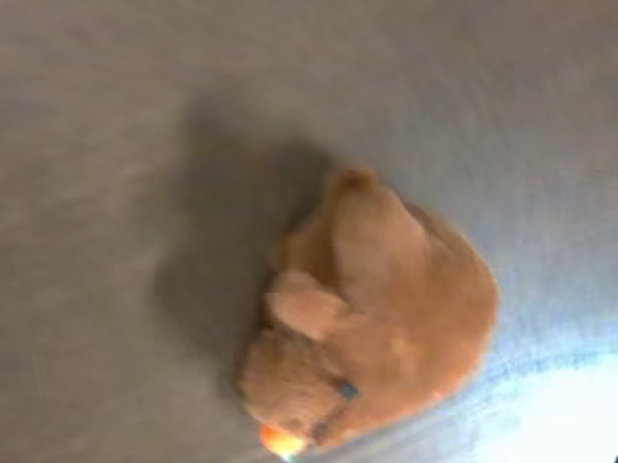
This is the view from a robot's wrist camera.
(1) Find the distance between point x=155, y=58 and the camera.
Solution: About 28.1 cm.
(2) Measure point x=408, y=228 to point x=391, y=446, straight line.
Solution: About 13.6 cm.
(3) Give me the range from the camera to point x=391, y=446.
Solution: About 30.8 cm.
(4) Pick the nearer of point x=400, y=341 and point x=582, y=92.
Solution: Point x=400, y=341.
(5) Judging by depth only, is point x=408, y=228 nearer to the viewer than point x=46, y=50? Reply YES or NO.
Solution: YES.
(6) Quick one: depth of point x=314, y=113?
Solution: About 29.3 cm.
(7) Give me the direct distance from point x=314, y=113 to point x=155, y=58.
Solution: About 7.6 cm.
